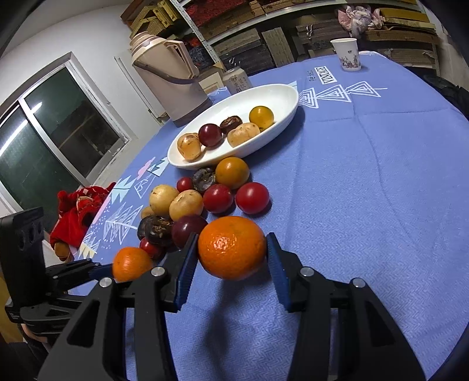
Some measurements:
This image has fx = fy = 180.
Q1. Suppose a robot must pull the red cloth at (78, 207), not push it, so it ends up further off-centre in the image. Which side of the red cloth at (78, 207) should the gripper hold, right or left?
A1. left

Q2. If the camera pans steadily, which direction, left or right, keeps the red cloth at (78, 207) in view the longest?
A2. left

